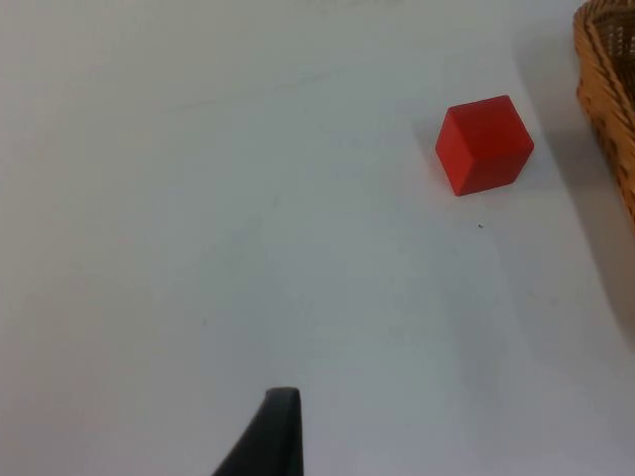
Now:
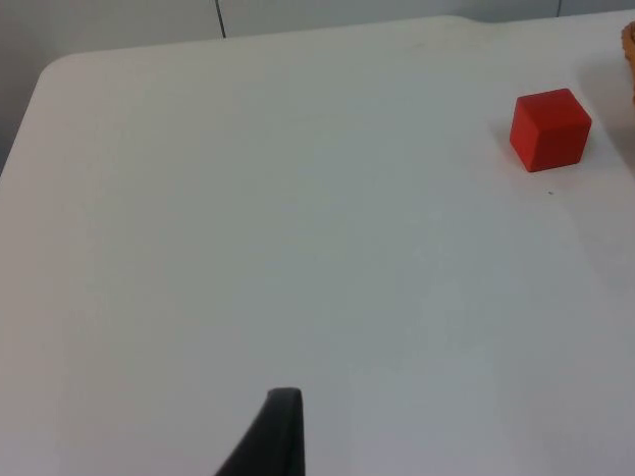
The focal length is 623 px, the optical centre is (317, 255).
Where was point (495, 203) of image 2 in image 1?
[419, 240]
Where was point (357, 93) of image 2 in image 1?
[253, 69]
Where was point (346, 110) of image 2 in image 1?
[239, 96]
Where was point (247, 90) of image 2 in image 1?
[110, 58]
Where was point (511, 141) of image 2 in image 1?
[437, 150]
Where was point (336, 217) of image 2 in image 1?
[230, 261]
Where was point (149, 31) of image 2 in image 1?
out of view
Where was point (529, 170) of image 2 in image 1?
[457, 193]
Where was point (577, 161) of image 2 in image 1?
[511, 182]
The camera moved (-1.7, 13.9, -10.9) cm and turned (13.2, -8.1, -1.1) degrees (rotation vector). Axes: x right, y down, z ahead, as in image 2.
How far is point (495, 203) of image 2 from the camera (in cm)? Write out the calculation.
Same point in image 1: (419, 240)
Lens distortion: small
With the camera's turn undone = (419, 240) rotated by (-13.2, 8.1, 1.1) degrees = (515, 391)
Disparity in y = 391 - 203 = 188 px
Pixels from centre = 391 - 255 = 136 px
Depth = (focal length × move down - pixels from centre × move ahead) / disparity = (623 × 13.9 - 136 × (-10.9)) / 188 = (8659.7 - (-1482.4)) / 188 = 10142.1 / 188 = 53.9 cm
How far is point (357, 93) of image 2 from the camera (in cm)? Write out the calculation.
Same point in image 1: (253, 69)
Lens distortion: small
With the camera's turn undone = (253, 69) rotated by (-13.2, 8.1, 1.1) degrees = (345, 218)
Disparity in y = 218 - 93 = 125 px
Pixels from centre = 218 - 255 = -37 px
Depth = (focal length × move down - pixels from centre × move ahead) / disparity = (623 × 13.9 - (-37) × (-10.9)) / 125 = (8659.7 - 403.3) / 125 = 8256.4 / 125 = 66.1 cm
